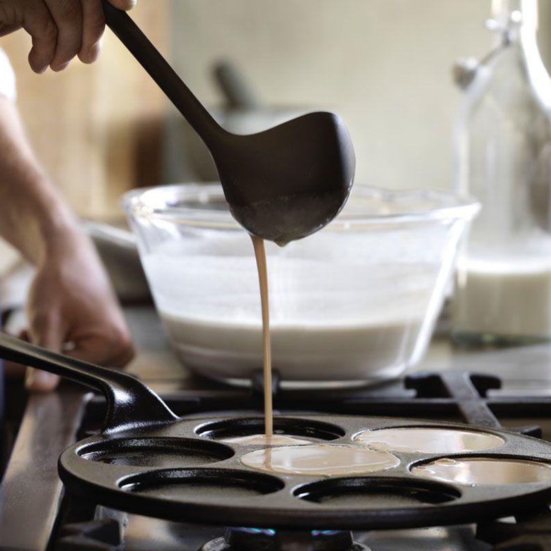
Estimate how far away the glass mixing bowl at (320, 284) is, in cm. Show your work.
Edge pixels: (123, 206), (478, 210)
True size ≈ 21.1 cm
Size in pixels = √((478 - 123)² + (210 - 206)²) = 355 px
Focal length ≈ 2230 px
Depth = focal length · true size / size in pixels = 2230 · 21.1 / 355 = 132.5 cm
